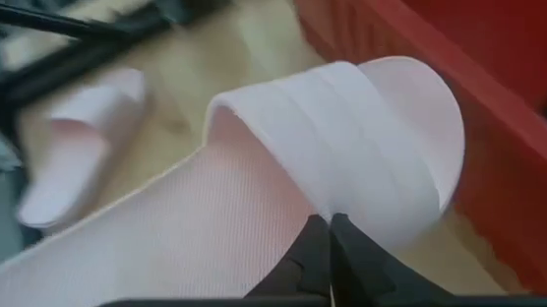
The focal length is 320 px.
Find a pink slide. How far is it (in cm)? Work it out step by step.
Location: (94, 119)
Endpoints: (28, 225), (126, 69)
Span in the image = sqrt((126 - 28)^2 + (225 - 69)^2) = 184 px
Physical span ≈ 26.5 cm
Depth = focal length * physical span / span in the image = 320 * 26.5 / 184 = 46.1 cm
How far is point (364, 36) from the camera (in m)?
0.304
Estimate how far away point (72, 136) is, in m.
0.452
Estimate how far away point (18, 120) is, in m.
0.532
